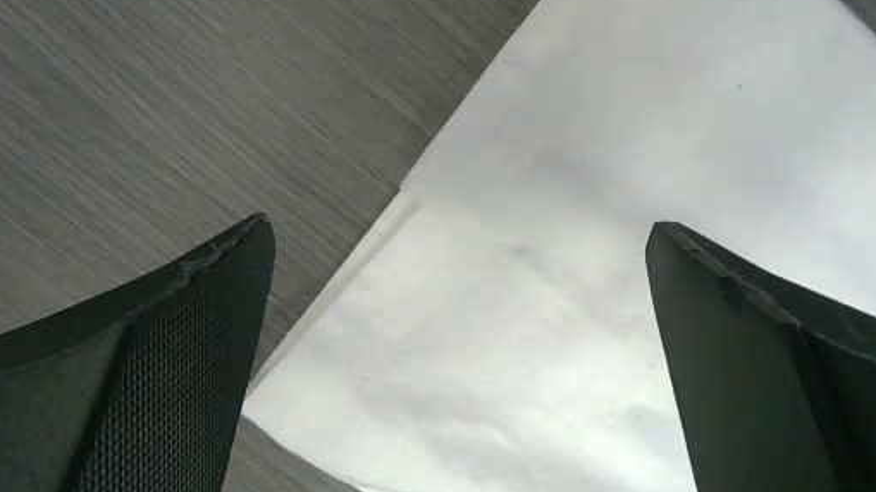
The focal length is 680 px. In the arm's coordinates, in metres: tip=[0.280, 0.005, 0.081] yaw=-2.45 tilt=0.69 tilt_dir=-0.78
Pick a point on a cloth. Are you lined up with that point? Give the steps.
Cloth: pixel (477, 377)
Spot straight below the gripper: (486, 174)
Error right in the picture ≈ -0.002 m
Error up in the picture ≈ -0.072 m
Picture right, in the arm's axes = (cos(yaw), sin(yaw)) = (cos(-2.45), sin(-2.45)) = (-0.770, -0.638)
Picture up, in the arm's axes = (-sin(yaw), cos(yaw)) = (0.638, -0.770)
Move = error right · picture right + error up · picture up = -0.002 · (-0.770, -0.638) + (-0.072) · (0.638, -0.770) = (-0.044, 0.057) m
Goal = tip + move = (0.280, 0.005) + (-0.044, 0.057) = (0.236, 0.062) m
Distance to move = √((-0.044)² + 0.057²) = 0.072 m
Lined up (within 0.02 m)? 0.072 ≥ 0.02, so no
